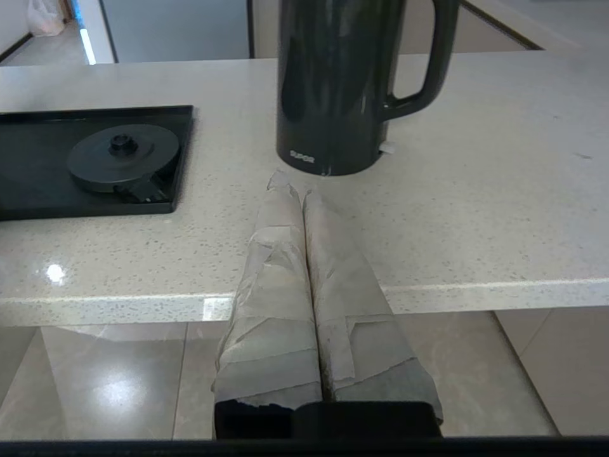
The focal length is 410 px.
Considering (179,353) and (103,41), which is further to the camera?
(103,41)

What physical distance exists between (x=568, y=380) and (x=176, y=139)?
113.6 cm

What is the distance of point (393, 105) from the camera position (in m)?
0.456

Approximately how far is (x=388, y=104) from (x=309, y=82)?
0.091 m

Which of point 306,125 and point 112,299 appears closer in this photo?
point 112,299

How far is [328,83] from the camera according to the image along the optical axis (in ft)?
1.371

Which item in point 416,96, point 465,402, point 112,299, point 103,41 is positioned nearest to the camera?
point 112,299

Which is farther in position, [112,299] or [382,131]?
[382,131]

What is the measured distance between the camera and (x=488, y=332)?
1.369 meters

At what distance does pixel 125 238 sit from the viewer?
38.8cm

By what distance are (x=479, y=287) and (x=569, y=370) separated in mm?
918

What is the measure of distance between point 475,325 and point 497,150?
0.982 m

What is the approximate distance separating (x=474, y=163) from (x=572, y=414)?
0.915 meters

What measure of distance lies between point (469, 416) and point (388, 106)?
3.446 feet

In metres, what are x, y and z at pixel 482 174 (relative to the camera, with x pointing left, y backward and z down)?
(-0.210, -0.506, -0.064)

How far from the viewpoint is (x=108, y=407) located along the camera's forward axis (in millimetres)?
1151

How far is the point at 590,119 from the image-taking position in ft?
2.057

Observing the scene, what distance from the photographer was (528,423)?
3.889 feet

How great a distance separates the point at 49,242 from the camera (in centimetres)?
37.7

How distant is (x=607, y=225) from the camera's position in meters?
0.457

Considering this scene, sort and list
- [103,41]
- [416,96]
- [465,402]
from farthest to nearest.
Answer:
[103,41]
[465,402]
[416,96]

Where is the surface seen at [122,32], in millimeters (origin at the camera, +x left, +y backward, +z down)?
(741, -1603, -802)

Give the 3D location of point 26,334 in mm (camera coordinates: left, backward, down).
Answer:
(913, -1260, 351)
